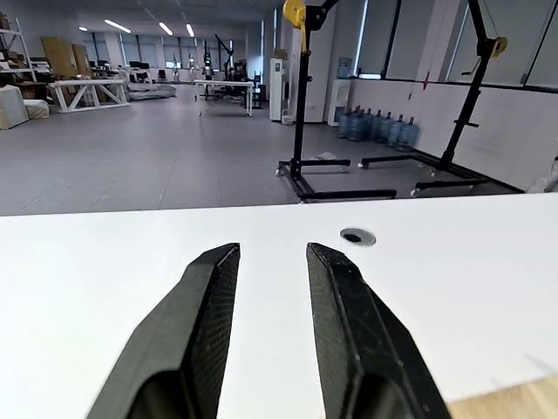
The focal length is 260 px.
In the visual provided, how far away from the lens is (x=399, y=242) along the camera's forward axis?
427mm

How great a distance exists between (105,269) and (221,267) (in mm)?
337

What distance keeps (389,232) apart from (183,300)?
44.3 cm

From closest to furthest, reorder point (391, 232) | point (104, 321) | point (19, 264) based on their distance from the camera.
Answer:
point (104, 321)
point (19, 264)
point (391, 232)

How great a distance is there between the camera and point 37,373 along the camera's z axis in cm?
22.3

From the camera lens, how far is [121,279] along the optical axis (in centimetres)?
32.6

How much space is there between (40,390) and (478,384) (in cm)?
37.0

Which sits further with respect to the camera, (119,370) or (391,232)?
(391,232)

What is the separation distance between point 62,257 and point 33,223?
134 mm

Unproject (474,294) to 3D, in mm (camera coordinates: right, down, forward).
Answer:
(245, 82, 331)

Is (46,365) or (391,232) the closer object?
(46,365)

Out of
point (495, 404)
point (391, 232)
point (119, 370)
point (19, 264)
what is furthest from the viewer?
point (391, 232)

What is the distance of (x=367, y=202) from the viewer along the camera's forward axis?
55.3 centimetres

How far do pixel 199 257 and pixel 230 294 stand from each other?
1.5cm

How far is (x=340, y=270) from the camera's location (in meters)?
0.075

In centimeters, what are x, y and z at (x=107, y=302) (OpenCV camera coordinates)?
(-19.0, 8.2, 29.5)

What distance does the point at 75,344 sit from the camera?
0.249 metres

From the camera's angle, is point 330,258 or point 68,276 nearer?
point 330,258

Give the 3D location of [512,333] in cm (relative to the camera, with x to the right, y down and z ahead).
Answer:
(25.0, 11.2, 28.2)

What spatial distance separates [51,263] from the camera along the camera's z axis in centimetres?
34.6

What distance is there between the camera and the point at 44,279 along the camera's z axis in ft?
1.049

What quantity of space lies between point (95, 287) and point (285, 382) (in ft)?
0.805

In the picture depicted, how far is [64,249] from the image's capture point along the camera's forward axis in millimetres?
373
